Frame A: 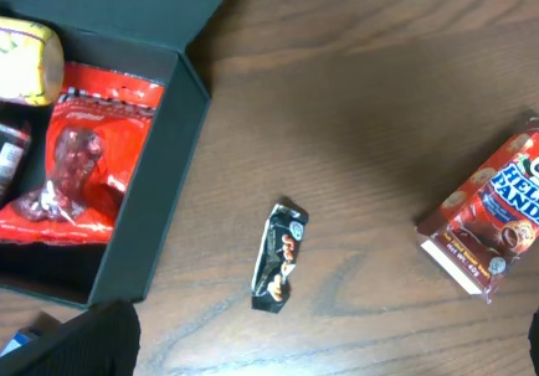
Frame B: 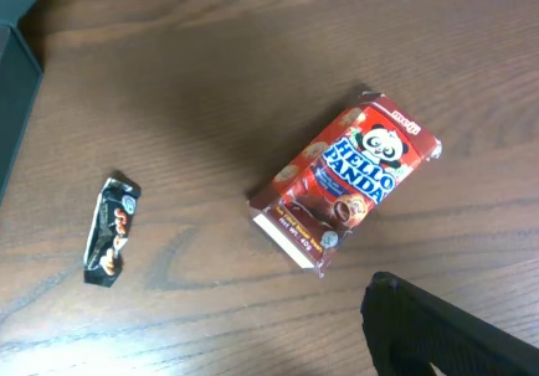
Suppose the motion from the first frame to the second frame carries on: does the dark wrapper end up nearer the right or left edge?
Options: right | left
left
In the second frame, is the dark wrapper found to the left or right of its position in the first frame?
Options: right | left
left
